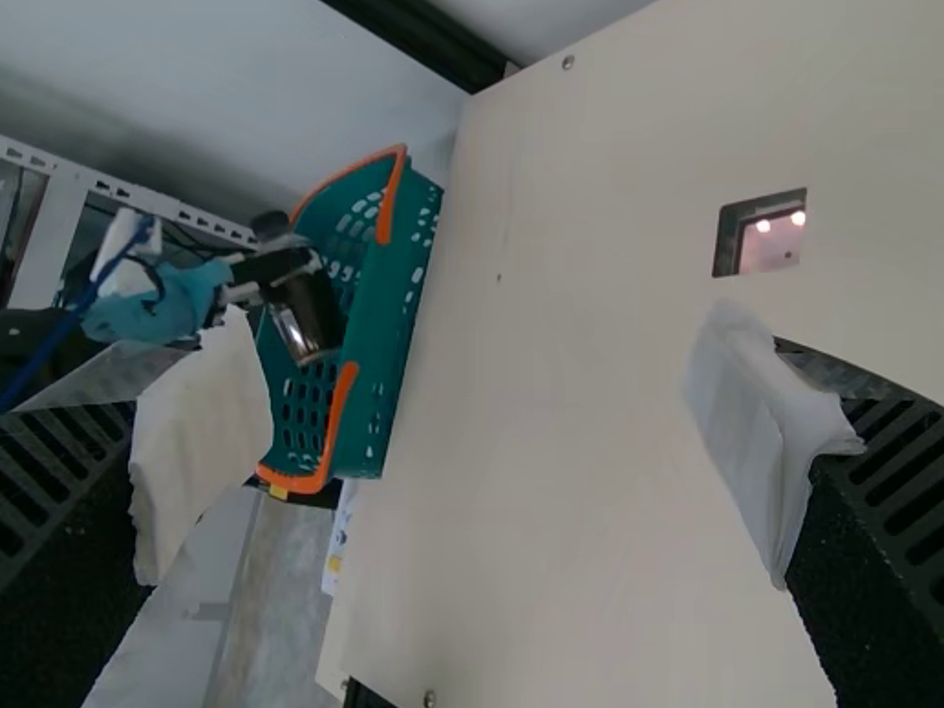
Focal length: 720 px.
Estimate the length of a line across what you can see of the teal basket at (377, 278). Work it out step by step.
Physical span ≈ 39.0 cm
Edge pixels: (299, 493), (375, 154)
Apparent span = √((375 − 299)² + (493 − 154)²) = 347 px
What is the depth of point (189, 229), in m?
1.234
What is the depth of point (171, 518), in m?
0.091
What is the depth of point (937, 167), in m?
0.371
